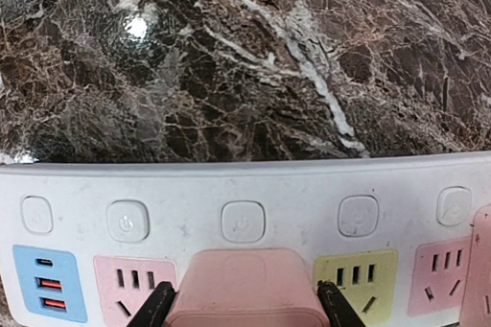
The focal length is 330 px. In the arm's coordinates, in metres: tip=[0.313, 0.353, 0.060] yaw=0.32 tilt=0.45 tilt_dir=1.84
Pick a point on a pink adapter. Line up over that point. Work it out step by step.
Pink adapter: pixel (245, 303)
Spot straight below the gripper: (247, 299)
Gap right in the image: about -0.001 m
Gap up in the image: about 0.011 m
Image right, in the arm's axes = (cos(yaw), sin(yaw)) = (cos(0.32), sin(0.32)) = (0.949, 0.315)
Image up, in the arm's axes = (-sin(yaw), cos(yaw)) = (-0.315, 0.949)
Move = gap right * image right + gap up * image up = -0.001 * (0.949, 0.315) + 0.011 * (-0.315, 0.949) = (-0.004, 0.010) m
New position = tip + move = (0.313, 0.353) + (-0.004, 0.010) = (0.309, 0.363) m
Distance to move = sqrt((-0.004)^2 + 0.010^2) = 0.011 m
Lined up before moving (within 0.02 m)? 0.011 < 0.02, so yes
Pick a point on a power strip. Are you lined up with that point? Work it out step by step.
Power strip: pixel (87, 236)
Spot straight below the gripper: (247, 299)
Gap right in the image: about -0.061 m
Gap up in the image: about 0.013 m
Image right, in the arm's axes = (cos(yaw), sin(yaw)) = (cos(0.32), sin(0.32)) = (0.949, 0.315)
Image up, in the arm's axes = (-sin(yaw), cos(yaw)) = (-0.315, 0.949)
Move = gap right * image right + gap up * image up = -0.061 * (0.949, 0.315) + 0.013 * (-0.315, 0.949) = (-0.062, -0.007) m
New position = tip + move = (0.313, 0.353) + (-0.062, -0.007) = (0.251, 0.346) m
Distance to move = sqrt((-0.062)^2 + (-0.007)^2) = 0.062 m
Lined up (within 0.02 m)? 0.062 >= 0.02, so no
